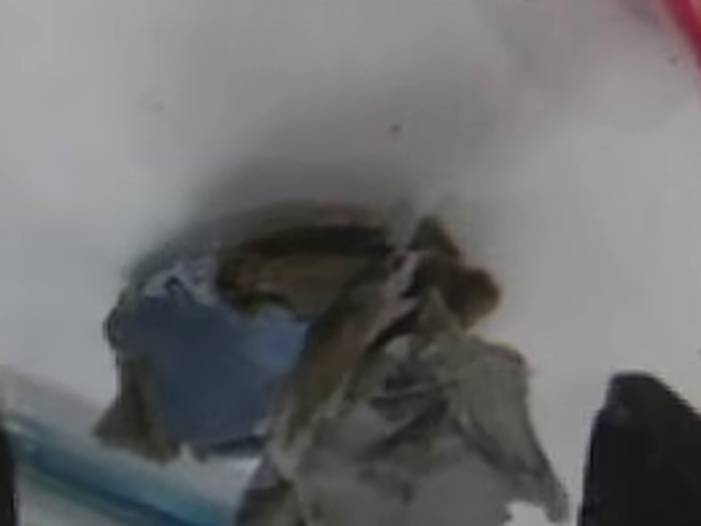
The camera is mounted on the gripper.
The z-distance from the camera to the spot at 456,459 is 4.5in.
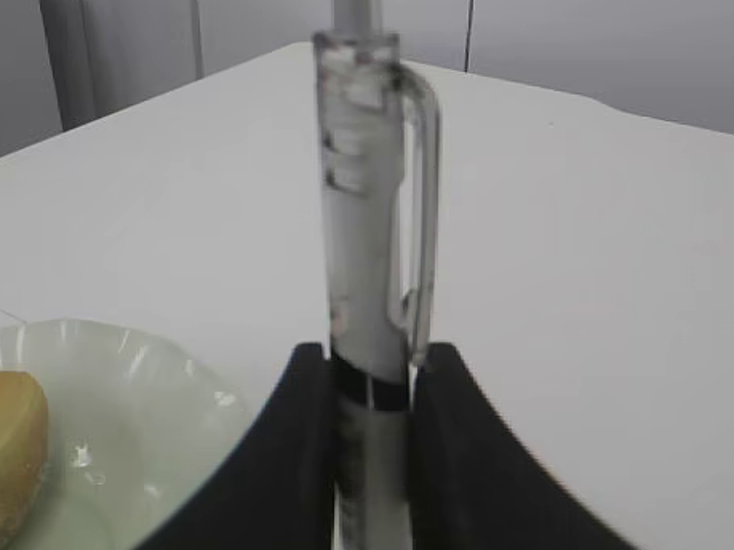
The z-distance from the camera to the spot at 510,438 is 3.5in.
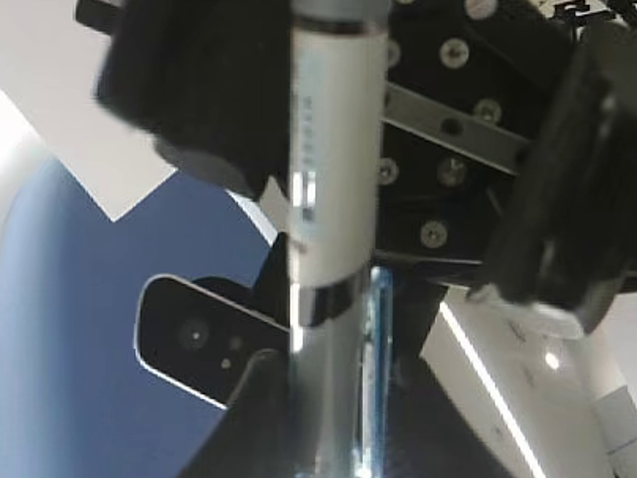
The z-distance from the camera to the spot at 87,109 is 45.0in.
